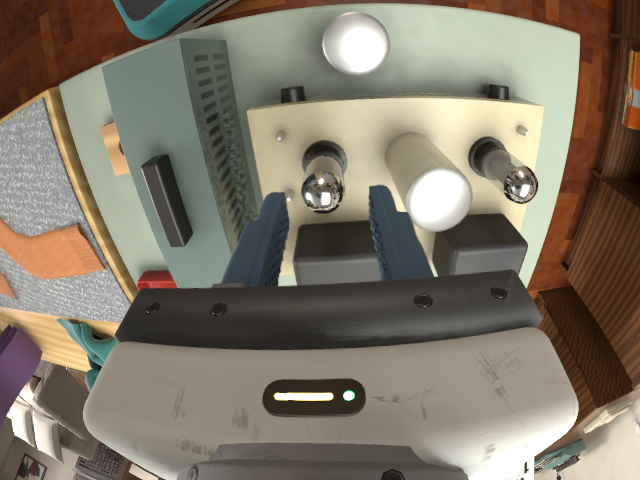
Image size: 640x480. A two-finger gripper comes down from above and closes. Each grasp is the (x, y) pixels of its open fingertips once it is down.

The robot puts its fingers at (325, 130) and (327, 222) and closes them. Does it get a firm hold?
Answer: Yes

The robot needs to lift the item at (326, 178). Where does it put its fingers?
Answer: [[289, 177], [359, 181]]

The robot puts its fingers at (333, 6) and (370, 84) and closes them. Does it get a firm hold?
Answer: Yes

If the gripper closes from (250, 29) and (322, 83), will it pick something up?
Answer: No

